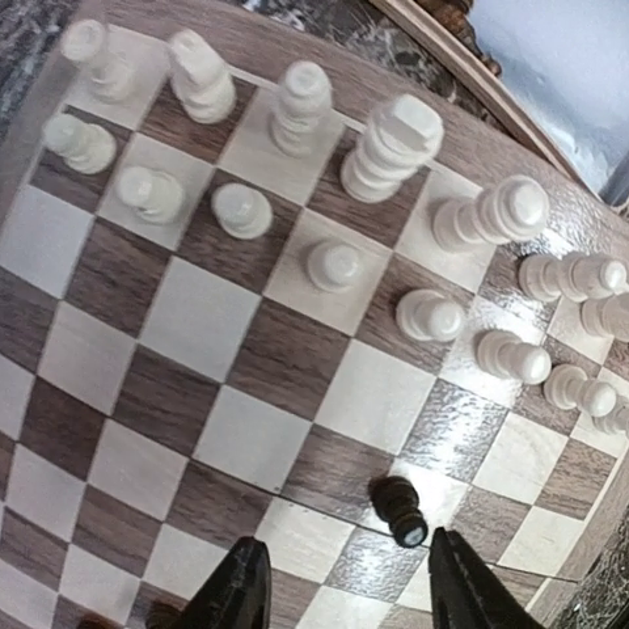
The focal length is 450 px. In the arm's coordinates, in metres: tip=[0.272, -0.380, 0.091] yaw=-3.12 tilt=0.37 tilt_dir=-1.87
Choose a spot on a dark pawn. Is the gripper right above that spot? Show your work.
Dark pawn: at (393, 494)
Going straight down, the gripper lands at: (331, 472)
Error right in the picture ~ 0.019 m
Error up in the picture ~ -0.005 m
Picture right, in the arm's axes = (cos(yaw), sin(yaw)) = (cos(-3.12), sin(-3.12)) = (-1.000, -0.022)
Picture up, in the arm's axes = (-sin(yaw), cos(yaw)) = (0.022, -1.000)
Move = error right * picture right + error up * picture up = 0.019 * (-1.000, -0.022) + (-0.005) * (0.022, -1.000) = (-0.019, 0.005) m
Target = tip + move = (0.272, -0.380) + (-0.019, 0.005) = (0.253, -0.375) m
Distance to move = sqrt((-0.019)**2 + 0.005**2) = 0.01965 m
Lined up (within 0.02 m)? 0.01965 < 0.02, so yes
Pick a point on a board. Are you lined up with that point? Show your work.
Board: at (165, 400)
Going straight down, the gripper lands at: (331, 472)
Error right in the picture ~ -0.051 m
Error up in the picture ~ 0.026 m
Picture right, in the arm's axes = (cos(yaw), sin(yaw)) = (cos(-3.12), sin(-3.12)) = (-1.000, -0.022)
Picture up, in the arm's axes = (-sin(yaw), cos(yaw)) = (0.022, -1.000)
Move = error right * picture right + error up * picture up = -0.051 * (-1.000, -0.022) + 0.026 * (0.022, -1.000) = (0.052, -0.025) m
Target = tip + move = (0.272, -0.380) + (0.052, -0.025) = (0.324, -0.405) m
Distance to move = sqrt(0.052**2 + (-0.025)**2) = 0.058 m
Lined up (within 0.02 m)? 0.058 >= 0.02, so no
